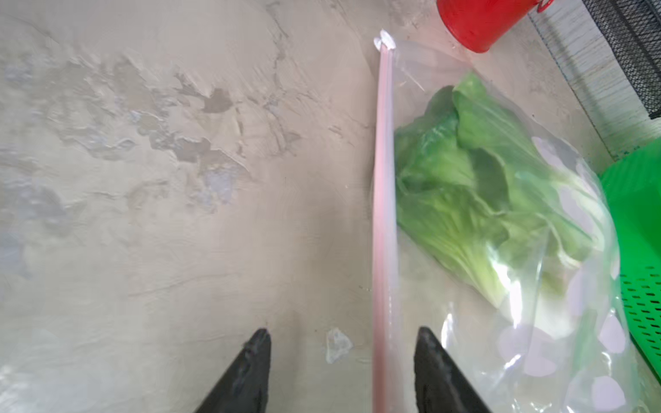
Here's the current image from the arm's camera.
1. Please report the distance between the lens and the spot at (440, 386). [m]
Estimated at 0.076 meters.
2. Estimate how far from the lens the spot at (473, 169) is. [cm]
About 16.4 centimeters.
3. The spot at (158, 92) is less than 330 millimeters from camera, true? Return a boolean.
True
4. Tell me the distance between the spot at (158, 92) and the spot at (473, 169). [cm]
18.8 centimeters
